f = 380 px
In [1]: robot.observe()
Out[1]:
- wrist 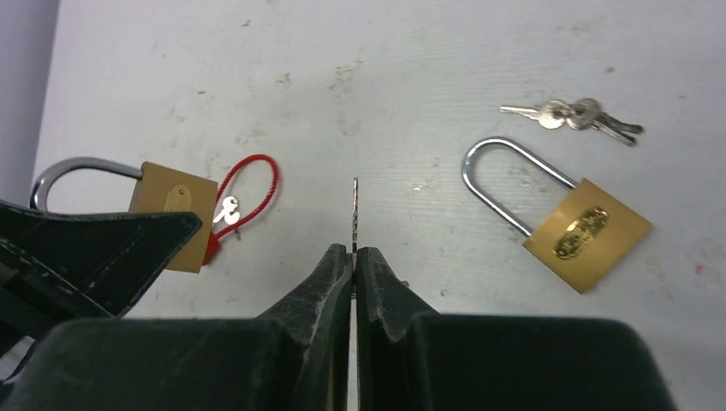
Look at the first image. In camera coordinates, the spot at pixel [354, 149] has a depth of 33cm.
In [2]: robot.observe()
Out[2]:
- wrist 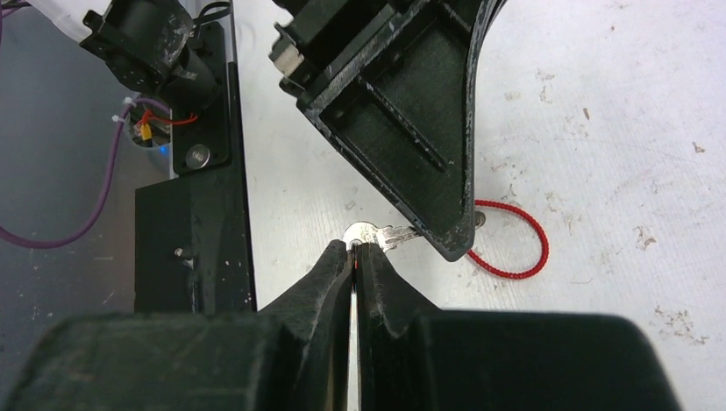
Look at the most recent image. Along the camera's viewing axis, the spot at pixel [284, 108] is 43cm out.
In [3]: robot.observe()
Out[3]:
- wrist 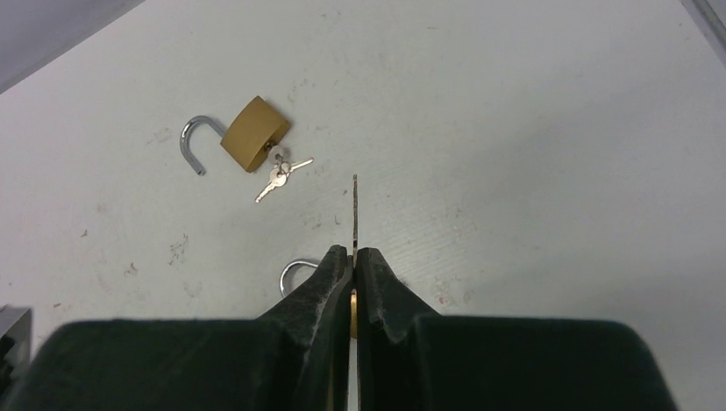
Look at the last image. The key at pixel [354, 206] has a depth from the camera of 36cm.
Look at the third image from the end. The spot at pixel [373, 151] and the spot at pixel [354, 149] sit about 2cm from each other.
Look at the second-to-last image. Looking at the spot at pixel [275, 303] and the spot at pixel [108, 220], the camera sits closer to the spot at pixel [275, 303].
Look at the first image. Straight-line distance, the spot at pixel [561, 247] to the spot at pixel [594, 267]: 2cm.
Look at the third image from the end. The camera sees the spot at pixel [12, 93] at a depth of 62cm.
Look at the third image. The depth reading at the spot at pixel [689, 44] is 29cm.
